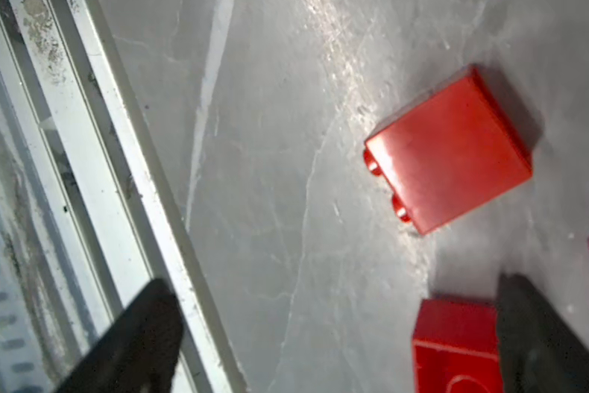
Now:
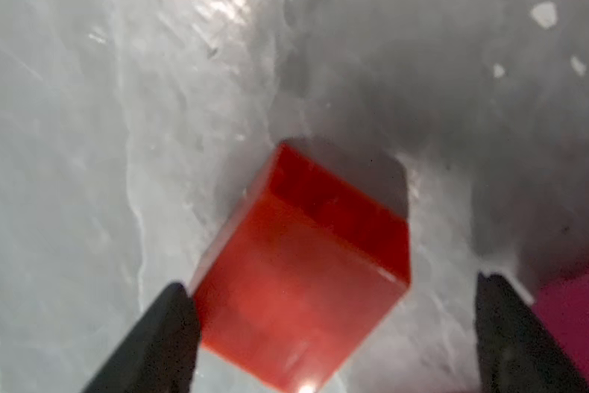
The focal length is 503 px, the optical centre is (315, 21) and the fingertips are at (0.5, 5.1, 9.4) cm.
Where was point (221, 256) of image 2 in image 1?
[398, 120]
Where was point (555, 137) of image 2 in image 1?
out of view
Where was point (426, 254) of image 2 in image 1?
[535, 177]
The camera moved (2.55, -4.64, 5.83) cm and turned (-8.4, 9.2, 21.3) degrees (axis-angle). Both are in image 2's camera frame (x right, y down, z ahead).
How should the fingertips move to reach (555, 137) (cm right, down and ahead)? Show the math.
In image 1: out of view, so can't triangulate
Estimated depth: about 9.3 cm
Right of the camera: about 4.4 cm
Down from the camera: about 2.0 cm
Offset = (right, down, depth) - fingertips = (4.4, 2.0, 9.3) - (0.5, 5.1, 9.4) = (3.9, -3.1, -0.1) cm
If I closed now, would that point be between the fingertips? no
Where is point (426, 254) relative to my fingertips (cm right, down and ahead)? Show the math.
In image 1: (535, 177)
Lens distortion: small
Corrected for the turn = (535, 177) rotated by (8.4, -9.2, -21.3) degrees = (467, 26)
Parallax in y = 26 - 254 = -228 px
Pixels from centre = 26 - 21 = 5 px
Depth = (focal length * move down - pixels from centre * move ahead) / parallax = (503 * (-4.64) - 5 * 5.83) / (-228) = (-2333.92 - 29.15) / (-228) = -2363.07 / (-228) = 10.4 cm
Right of the camera: about 2.3 cm
Down from the camera: about 4.5 cm
Offset = (right, down, depth) - fingertips = (2.3, 4.5, 10.4) - (0.5, 5.1, 9.4) = (1.8, -0.6, 1.0) cm
If I closed now, would that point be between the fingertips? maybe
